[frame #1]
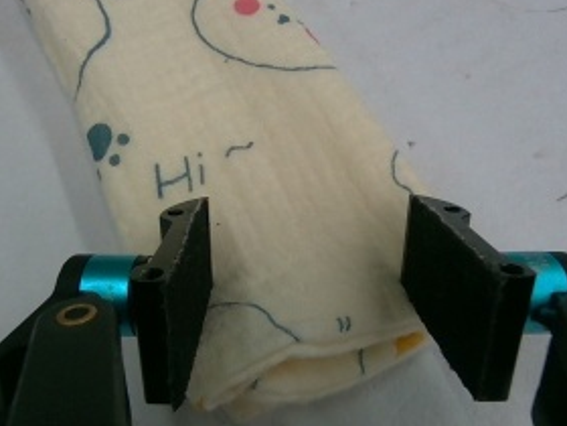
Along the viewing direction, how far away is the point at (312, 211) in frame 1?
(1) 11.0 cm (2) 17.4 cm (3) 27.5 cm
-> 1
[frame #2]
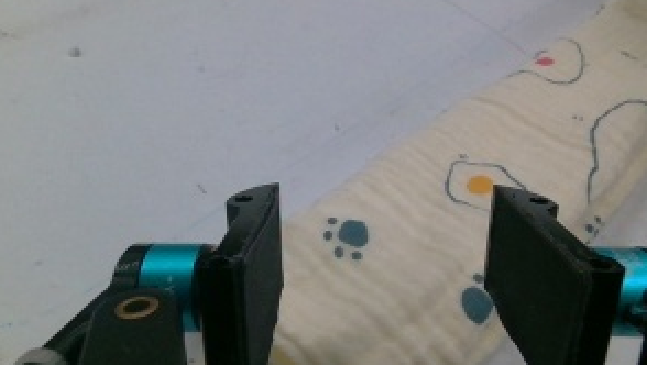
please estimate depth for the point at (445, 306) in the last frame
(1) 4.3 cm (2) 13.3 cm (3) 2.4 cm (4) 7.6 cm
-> 2
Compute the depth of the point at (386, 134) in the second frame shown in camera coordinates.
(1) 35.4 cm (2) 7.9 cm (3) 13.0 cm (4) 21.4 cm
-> 4
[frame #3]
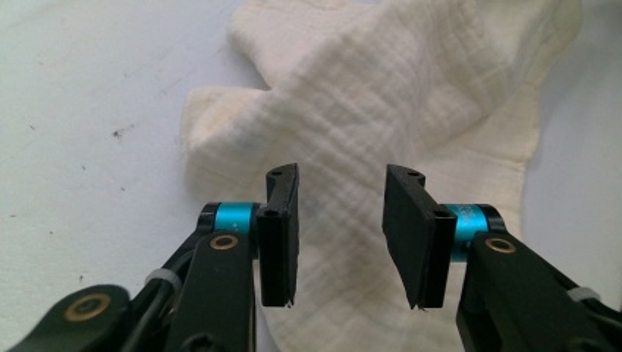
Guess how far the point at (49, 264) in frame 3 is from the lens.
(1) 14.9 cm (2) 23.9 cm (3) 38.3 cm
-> 1
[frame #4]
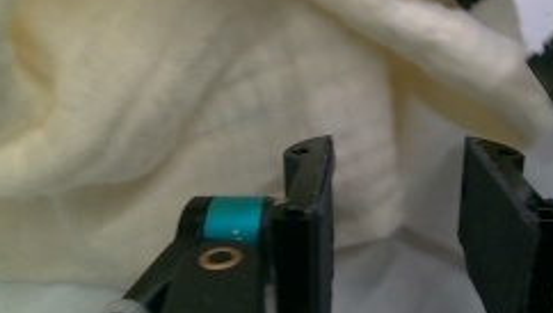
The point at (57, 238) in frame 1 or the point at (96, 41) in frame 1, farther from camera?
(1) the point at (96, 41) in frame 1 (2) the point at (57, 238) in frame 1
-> 1
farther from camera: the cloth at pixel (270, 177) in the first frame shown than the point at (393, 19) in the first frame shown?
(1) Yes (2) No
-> 2
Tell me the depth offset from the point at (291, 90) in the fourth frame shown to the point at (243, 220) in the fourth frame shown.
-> -2.2 cm
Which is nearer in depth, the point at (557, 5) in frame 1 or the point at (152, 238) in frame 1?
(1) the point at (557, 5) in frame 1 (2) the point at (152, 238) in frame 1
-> 2
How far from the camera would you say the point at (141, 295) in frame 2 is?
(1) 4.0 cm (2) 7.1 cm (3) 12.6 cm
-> 2
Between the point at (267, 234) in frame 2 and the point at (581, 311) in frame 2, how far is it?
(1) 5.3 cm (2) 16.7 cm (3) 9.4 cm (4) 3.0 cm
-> 1
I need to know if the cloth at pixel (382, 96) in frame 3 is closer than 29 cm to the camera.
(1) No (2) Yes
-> 2
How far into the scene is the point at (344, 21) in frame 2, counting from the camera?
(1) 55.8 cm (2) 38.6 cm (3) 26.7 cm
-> 3
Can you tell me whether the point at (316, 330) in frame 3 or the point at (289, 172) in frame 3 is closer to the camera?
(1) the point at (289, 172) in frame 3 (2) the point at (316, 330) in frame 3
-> 1
